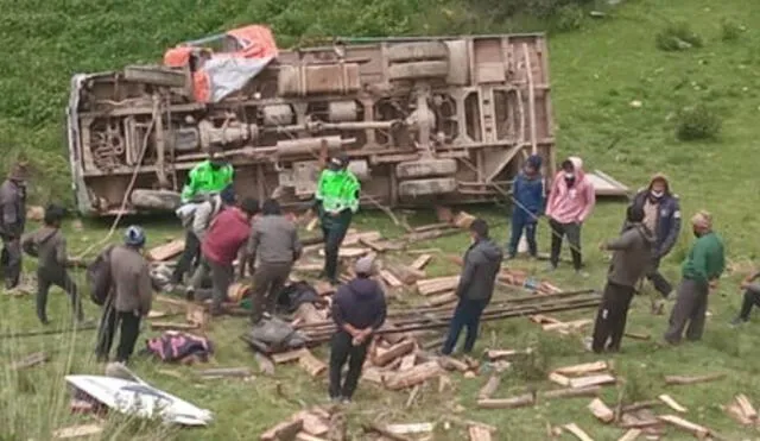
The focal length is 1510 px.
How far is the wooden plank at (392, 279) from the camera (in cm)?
2007.8
